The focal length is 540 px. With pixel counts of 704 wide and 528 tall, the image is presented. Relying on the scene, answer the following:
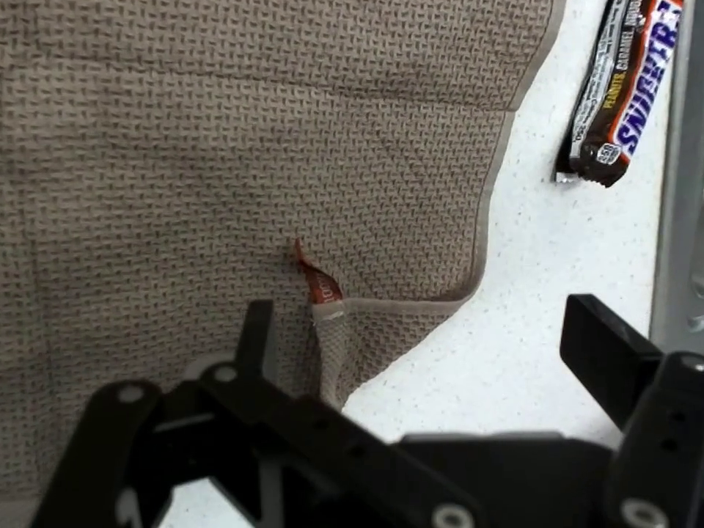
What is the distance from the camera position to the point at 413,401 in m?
0.34

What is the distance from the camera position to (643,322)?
43.5 centimetres

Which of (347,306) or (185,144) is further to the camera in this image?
(347,306)

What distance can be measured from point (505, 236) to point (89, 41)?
242mm

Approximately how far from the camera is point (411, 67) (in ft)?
0.80

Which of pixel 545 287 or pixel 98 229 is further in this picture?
pixel 545 287

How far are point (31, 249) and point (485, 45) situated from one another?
0.22m

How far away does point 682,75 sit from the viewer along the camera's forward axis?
13.42 inches

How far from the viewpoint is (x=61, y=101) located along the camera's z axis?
0.614 feet

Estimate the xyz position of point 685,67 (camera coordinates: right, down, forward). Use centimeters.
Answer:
(20.3, -12.1, 33.9)

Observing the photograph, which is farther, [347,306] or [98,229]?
[347,306]

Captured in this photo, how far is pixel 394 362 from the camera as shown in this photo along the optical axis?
1.062ft

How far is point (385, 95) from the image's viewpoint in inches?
9.78

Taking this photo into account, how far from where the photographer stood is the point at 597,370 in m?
0.15

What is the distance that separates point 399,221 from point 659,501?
214 millimetres

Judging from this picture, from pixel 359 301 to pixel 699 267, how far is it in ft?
1.17

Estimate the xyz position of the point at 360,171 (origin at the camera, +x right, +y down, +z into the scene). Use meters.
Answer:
(0.004, -0.045, 0.258)

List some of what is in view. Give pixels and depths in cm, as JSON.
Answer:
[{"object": "small red fabric tag", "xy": [323, 287], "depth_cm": 26.3}]
